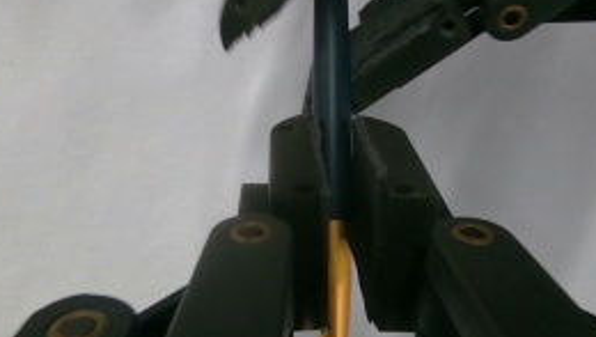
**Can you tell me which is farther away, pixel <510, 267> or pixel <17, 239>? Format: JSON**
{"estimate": "pixel <17, 239>"}

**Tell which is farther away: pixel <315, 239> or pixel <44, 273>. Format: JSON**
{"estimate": "pixel <44, 273>"}

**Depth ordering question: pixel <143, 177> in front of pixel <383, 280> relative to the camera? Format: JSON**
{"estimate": false}

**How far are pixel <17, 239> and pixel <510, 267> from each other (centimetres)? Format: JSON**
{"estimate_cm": 13.4}

